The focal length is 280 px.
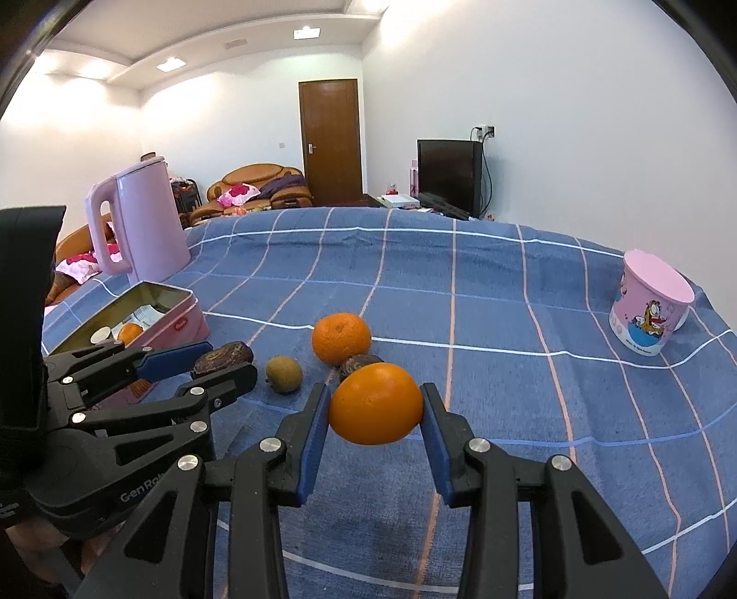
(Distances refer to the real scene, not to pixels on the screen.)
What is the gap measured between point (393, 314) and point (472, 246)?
141mm

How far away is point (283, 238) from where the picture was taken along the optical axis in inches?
15.50

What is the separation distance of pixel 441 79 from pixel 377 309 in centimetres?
217.5

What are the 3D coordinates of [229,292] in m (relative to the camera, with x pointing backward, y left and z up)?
(-0.333, 0.184, 0.032)

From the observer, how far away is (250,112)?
119.12 inches

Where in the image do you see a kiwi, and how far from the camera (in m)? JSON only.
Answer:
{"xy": [283, 374], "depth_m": 0.189}

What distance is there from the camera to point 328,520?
121mm

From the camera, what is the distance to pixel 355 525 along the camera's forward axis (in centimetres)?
11.8

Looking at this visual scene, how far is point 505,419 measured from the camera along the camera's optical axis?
6.56 inches

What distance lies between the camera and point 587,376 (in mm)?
186

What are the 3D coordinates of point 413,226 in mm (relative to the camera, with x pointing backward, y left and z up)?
(-351, -54, 118)

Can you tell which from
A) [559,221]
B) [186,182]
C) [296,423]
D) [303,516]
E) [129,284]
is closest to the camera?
[296,423]

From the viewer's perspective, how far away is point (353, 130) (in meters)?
3.619

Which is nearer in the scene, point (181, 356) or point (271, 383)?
point (181, 356)

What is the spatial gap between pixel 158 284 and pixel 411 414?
32.7 centimetres

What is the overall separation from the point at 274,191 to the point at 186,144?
187.9 centimetres

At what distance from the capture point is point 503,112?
1095 millimetres

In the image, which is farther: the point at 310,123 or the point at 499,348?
the point at 310,123
